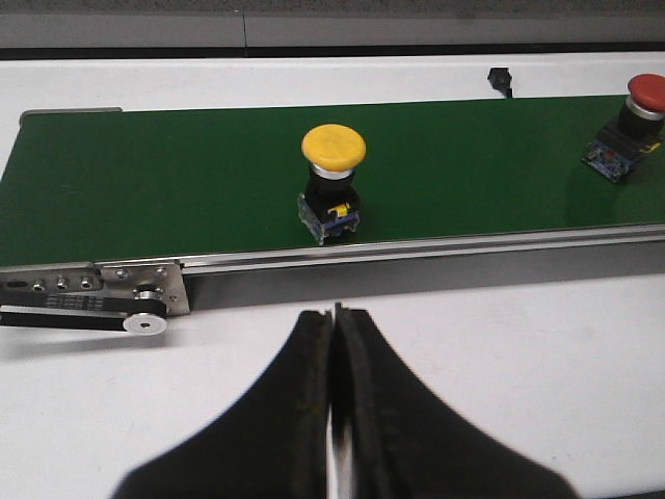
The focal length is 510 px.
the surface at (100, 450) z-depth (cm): 32.2
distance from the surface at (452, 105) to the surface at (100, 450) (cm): 37.4
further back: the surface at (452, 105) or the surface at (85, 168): surface at (452, 105)
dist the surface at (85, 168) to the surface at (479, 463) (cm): 38.0
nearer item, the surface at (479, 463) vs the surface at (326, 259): surface at (479, 463)
